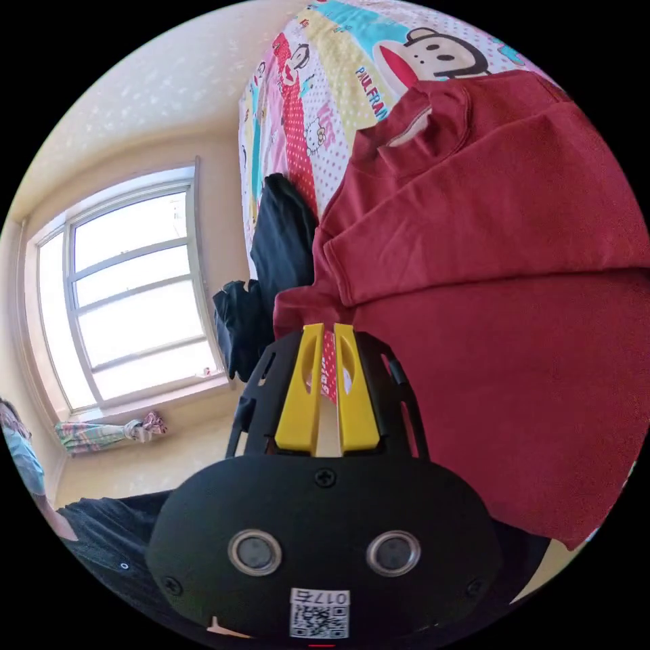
Okay, the spot at (158, 365) versus the spot at (275, 225): which one's closer to the camera? Answer: the spot at (275, 225)
Okay, the spot at (360, 391) versus the spot at (198, 294): which one's closer to the camera? Answer: the spot at (360, 391)
Okay, the spot at (199, 449) versus the spot at (279, 214): which one's closer to the camera? Answer: the spot at (279, 214)
Let me know the depth of the spot at (391, 208). Answer: 175 millimeters
Tell me the distance between the spot at (275, 225) and the spot at (391, 208). Answer: 290 millimeters
Kindly provide the distance between the spot at (279, 214) and the spot at (158, 365). Answer: 1570 millimeters
